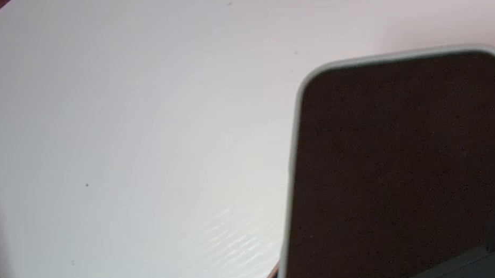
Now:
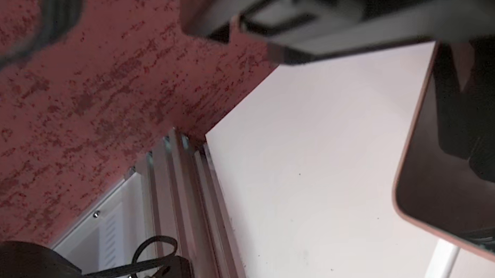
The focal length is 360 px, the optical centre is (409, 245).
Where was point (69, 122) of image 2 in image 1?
out of view
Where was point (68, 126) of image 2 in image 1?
out of view
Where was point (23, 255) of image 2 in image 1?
moved
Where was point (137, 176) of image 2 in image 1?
out of view
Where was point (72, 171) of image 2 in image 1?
out of view
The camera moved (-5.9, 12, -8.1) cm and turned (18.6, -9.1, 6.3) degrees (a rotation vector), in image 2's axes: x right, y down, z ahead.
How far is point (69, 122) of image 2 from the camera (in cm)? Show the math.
Match in image 1: out of view, so can't triangulate
Depth by eye ≈ 40.7 cm
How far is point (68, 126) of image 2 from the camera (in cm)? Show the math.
Match in image 1: out of view, so can't triangulate
Depth by eye ≈ 40.9 cm
